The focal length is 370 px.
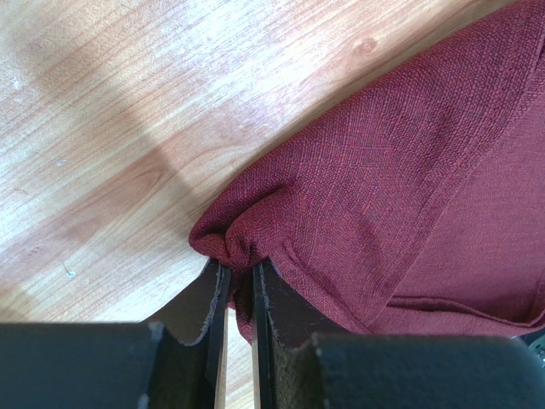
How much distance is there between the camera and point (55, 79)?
0.097m

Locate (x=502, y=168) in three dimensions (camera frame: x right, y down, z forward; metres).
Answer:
(0.115, -0.018, 0.193)

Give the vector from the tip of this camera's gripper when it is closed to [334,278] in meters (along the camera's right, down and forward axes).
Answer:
(0.042, 0.016, 0.035)

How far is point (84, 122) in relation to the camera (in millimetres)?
106

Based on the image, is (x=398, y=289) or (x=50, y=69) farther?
(x=398, y=289)

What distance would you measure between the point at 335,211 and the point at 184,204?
0.065 meters

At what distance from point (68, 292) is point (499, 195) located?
21.3 centimetres

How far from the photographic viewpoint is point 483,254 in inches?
8.99

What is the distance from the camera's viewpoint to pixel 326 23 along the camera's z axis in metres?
0.121

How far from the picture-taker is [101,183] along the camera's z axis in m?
0.117

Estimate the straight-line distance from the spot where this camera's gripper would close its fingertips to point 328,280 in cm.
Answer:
5.4

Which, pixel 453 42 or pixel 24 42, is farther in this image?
pixel 453 42

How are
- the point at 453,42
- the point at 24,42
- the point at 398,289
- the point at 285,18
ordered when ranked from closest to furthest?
the point at 24,42 → the point at 285,18 → the point at 453,42 → the point at 398,289

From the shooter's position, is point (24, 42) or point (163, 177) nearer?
point (24, 42)

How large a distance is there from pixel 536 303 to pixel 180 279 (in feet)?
0.876

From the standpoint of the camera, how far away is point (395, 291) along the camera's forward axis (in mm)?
210

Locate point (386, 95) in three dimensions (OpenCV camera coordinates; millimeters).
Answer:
(41, -40, 138)

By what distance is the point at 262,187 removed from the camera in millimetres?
139

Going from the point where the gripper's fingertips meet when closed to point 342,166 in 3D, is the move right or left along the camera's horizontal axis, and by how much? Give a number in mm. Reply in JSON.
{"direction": "right", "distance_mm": 40}

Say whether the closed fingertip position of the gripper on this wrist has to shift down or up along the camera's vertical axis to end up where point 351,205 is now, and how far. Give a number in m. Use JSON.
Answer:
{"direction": "up", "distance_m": 0.020}

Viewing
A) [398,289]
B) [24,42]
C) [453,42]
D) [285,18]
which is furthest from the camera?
[398,289]

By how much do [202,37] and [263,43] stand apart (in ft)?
0.064

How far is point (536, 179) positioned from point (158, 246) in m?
0.201

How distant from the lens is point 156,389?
0.030 meters

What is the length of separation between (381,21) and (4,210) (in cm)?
13.9

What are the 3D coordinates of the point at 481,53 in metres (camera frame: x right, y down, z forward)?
(0.077, -0.056, 0.142)

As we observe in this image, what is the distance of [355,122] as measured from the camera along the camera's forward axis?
0.140m
